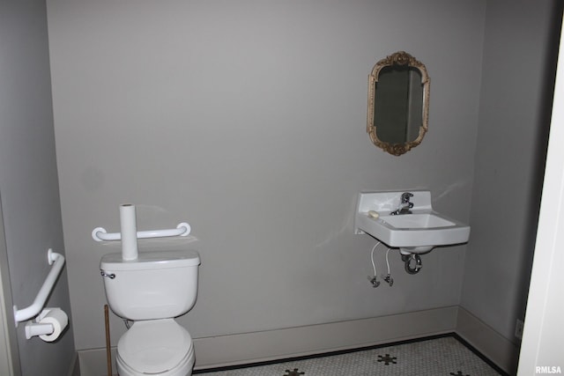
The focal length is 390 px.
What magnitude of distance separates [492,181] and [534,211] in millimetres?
341

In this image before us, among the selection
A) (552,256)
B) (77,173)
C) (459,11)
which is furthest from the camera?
(459,11)

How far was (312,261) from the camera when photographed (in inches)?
95.6

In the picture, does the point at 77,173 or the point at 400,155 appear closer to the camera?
the point at 77,173

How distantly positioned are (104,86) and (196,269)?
1060 millimetres

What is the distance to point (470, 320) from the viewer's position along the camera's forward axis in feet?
8.66

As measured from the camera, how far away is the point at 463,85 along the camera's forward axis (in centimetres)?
250

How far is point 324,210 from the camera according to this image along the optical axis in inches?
94.1

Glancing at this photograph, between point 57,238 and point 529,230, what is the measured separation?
98.8 inches

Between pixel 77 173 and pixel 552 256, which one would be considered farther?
pixel 77 173

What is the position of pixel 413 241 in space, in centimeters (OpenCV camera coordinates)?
(71, 29, 213)

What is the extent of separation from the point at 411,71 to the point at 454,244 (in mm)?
1087

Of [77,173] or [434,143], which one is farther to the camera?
[434,143]

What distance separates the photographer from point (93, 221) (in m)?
2.11

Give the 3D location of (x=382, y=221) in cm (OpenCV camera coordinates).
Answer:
(59, 20, 230)

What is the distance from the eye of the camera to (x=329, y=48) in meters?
2.25

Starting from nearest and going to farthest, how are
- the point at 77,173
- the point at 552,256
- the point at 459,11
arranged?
the point at 552,256, the point at 77,173, the point at 459,11

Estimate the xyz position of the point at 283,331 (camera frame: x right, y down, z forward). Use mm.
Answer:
(8, 896, 2459)

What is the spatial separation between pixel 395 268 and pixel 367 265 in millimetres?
201

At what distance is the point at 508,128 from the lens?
7.58ft

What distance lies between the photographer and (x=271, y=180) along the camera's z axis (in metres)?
2.28

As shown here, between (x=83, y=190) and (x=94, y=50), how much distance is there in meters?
0.72

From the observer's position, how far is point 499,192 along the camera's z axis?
94.1 inches
